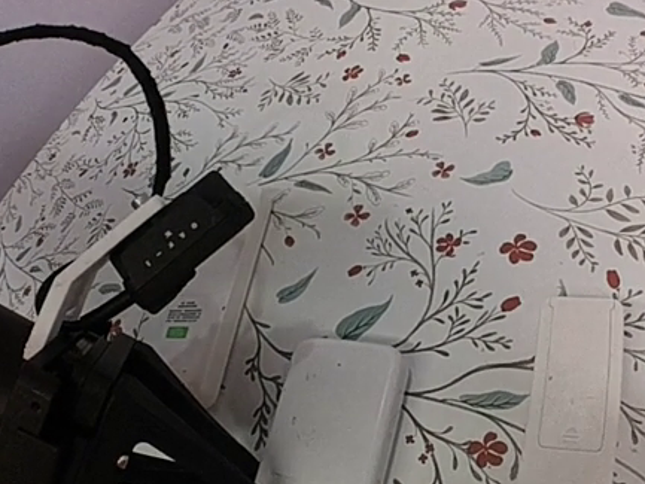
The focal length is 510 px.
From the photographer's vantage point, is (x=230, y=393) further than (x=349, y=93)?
No

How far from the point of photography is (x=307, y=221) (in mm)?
297

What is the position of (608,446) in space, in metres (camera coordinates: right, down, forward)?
(0.100, 0.070, 0.148)

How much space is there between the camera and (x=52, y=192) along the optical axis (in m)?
0.472

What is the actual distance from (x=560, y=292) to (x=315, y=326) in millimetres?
121

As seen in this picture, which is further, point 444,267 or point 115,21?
point 115,21

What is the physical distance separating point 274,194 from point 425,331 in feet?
0.462

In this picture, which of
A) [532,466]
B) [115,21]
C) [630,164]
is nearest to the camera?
[532,466]

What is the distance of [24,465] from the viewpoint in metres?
0.126

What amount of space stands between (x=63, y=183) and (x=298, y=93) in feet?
0.881

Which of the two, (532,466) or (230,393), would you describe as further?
(230,393)

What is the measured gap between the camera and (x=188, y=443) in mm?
165

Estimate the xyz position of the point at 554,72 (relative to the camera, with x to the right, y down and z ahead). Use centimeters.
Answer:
(14.4, -10.7, 28.4)

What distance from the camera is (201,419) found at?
0.664ft

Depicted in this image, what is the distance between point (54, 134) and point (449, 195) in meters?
0.511

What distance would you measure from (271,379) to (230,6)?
0.458 m

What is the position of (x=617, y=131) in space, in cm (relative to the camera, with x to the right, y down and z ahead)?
(16.0, -6.2, 24.2)

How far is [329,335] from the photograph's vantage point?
0.247m

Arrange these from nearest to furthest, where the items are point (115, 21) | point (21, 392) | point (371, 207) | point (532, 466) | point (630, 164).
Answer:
point (21, 392), point (532, 466), point (630, 164), point (371, 207), point (115, 21)

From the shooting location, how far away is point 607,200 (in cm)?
22.3

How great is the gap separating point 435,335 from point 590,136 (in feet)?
0.461

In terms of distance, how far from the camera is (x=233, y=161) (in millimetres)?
361

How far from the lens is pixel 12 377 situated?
0.490ft
